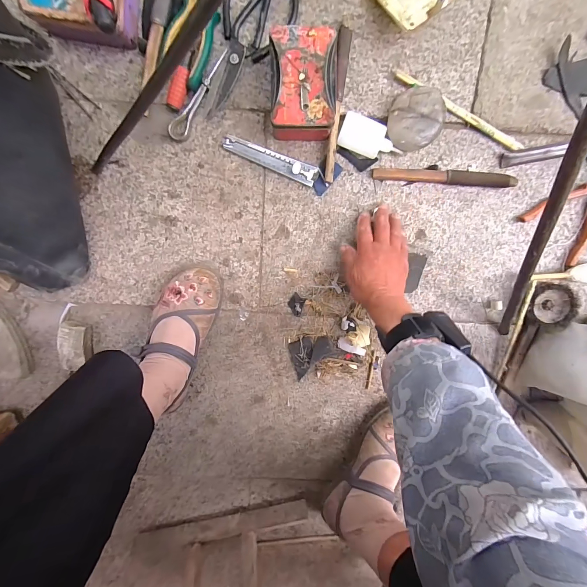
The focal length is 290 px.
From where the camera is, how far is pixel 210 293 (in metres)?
0.43

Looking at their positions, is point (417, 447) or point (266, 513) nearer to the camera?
point (417, 447)

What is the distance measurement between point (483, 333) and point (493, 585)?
395 mm

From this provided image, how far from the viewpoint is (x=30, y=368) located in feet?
1.60

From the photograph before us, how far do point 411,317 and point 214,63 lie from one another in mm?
437

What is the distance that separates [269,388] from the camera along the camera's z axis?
0.49 metres

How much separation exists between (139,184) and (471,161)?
50.7cm

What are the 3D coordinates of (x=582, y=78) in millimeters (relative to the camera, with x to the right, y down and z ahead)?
(410, -304, 411)

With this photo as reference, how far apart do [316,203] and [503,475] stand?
38.0cm

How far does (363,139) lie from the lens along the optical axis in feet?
1.39

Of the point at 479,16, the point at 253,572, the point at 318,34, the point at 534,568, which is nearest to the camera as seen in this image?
the point at 534,568

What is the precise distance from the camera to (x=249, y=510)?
0.52m

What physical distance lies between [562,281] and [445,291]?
0.589ft

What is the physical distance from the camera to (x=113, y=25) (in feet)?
1.14

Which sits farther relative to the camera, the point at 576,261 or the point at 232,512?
the point at 232,512

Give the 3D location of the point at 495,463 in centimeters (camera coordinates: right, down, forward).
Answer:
(14.7, 12.3, 21.0)

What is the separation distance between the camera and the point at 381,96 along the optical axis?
41.9 centimetres

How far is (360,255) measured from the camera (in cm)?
41.0

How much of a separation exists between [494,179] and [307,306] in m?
0.34

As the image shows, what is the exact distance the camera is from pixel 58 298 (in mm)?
473

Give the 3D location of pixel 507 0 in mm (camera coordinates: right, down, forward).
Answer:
(291, -398, 393)

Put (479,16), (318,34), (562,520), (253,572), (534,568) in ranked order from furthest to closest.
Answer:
(253,572) > (479,16) > (318,34) > (562,520) > (534,568)

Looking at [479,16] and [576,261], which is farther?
[576,261]
